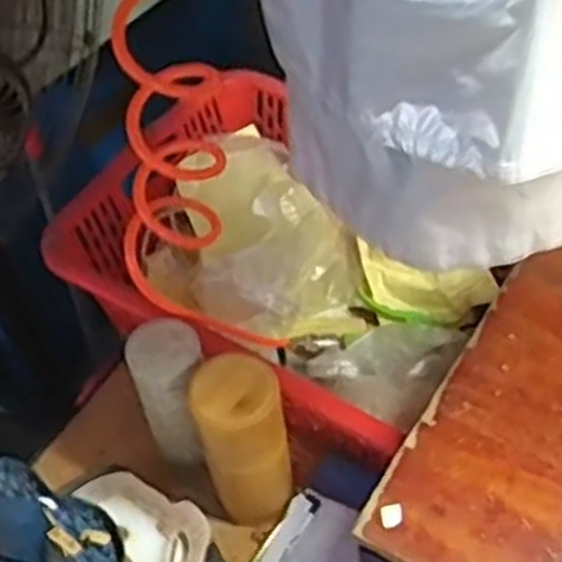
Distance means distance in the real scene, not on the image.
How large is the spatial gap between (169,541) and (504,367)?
35.3 cm

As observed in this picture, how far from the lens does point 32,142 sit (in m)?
1.39

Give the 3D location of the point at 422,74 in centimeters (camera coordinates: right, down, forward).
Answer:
(6.9, -10.0, 45.2)

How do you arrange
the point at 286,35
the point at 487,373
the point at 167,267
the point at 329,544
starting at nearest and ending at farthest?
the point at 286,35
the point at 487,373
the point at 329,544
the point at 167,267

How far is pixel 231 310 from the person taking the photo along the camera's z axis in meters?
0.93

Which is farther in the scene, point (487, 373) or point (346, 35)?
point (487, 373)

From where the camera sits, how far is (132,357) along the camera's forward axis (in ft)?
2.77

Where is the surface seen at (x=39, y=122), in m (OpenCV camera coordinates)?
(-0.337, -0.220, 1.356)

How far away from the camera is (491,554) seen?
25.94 inches

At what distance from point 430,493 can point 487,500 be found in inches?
1.74

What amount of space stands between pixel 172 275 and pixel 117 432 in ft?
0.60

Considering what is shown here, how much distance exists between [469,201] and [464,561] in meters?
0.29

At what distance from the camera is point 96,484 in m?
0.92

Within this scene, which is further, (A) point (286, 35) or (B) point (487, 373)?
(B) point (487, 373)

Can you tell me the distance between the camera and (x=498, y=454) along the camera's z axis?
71.3cm

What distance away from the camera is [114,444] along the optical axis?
3.343 ft

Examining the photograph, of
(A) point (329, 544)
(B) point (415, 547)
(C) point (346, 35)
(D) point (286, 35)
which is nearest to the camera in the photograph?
(C) point (346, 35)

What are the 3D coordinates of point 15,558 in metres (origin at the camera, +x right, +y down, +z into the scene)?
(-0.227, 0.239, 0.801)

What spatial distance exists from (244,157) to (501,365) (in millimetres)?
421

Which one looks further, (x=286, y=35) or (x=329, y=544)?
(x=329, y=544)

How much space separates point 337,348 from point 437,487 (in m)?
0.28

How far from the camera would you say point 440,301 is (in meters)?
1.03

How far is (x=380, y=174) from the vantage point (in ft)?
1.76
